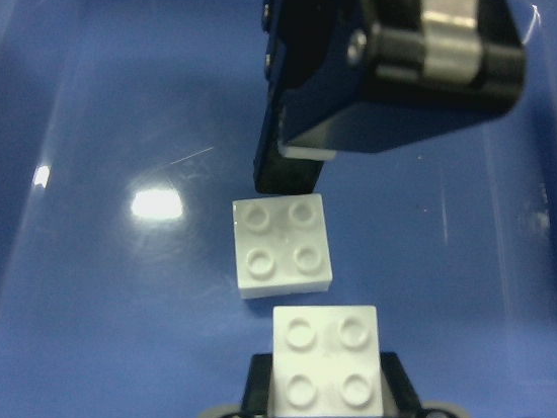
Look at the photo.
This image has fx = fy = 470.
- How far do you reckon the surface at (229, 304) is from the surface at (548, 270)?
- 4.9 inches.
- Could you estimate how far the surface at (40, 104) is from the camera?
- 8.1 inches.
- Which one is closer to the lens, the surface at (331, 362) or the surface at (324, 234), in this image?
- The surface at (331, 362).
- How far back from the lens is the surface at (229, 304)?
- 6.9 inches.
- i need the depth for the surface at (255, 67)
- 8.4 inches.
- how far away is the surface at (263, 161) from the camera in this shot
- 6.2 inches.
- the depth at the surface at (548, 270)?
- 7.1 inches.
